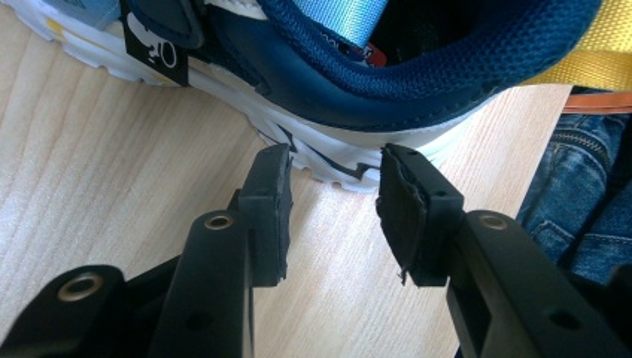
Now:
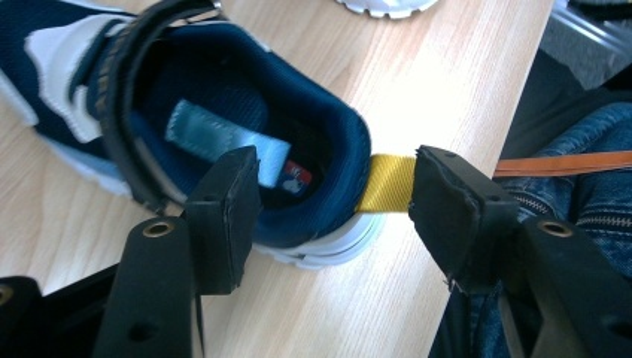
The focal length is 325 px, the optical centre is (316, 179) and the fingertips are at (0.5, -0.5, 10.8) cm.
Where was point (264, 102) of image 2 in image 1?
out of view
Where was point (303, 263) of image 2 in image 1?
[350, 184]
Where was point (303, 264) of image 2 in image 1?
[349, 187]
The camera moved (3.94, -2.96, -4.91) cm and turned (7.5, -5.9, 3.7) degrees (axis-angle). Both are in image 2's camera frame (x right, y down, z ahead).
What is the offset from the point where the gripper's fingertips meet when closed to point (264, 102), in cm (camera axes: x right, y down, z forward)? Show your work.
Same point in image 1: out of view, so can't triangulate
Estimated depth ≈ 14.3 cm
Right of the camera = (x - centre x) × depth / focal length = (264 - 316) × 14.3 / 325 = -2.3 cm
Down from the camera = (y - centre y) × depth / focal length = (102 - 179) × 14.3 / 325 = -3.4 cm
Offset = (right, down, depth) - fingertips = (-2.3, -3.4, 14.3) - (0.5, -0.5, 10.8) = (-2.8, -2.9, 3.5) cm
Between the fingers? no
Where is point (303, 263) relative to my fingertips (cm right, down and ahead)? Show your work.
Same point in image 1: (350, 184)
Lens distortion: small
Corrected for the turn = (350, 184) rotated by (-7.5, 5.9, -3.7) degrees = (387, 224)
Shift in x = 387 - 303 = 84 px
Pixels from centre = 387 - 316 = 71 px
Depth = (focal length × move right - pixels from centre × move ahead) / shift = (325 × 3.94 - 71 × (-4.91)) / 84 = (1280.5 - (-348.61)) / 84 = 1629.11 / 84 = 19.4 cm
Right of the camera = (x - centre x) × depth / focal length = (303 - 316) × 19.4 / 325 = -0.8 cm
Down from the camera = (y - centre y) × depth / focal length = (263 - 179) × 19.4 / 325 = 5.0 cm
Offset = (right, down, depth) - fingertips = (-0.8, 5.0, 19.4) - (0.5, -0.5, 10.8) = (-1.3, 5.5, 8.6) cm
Between the fingers? no
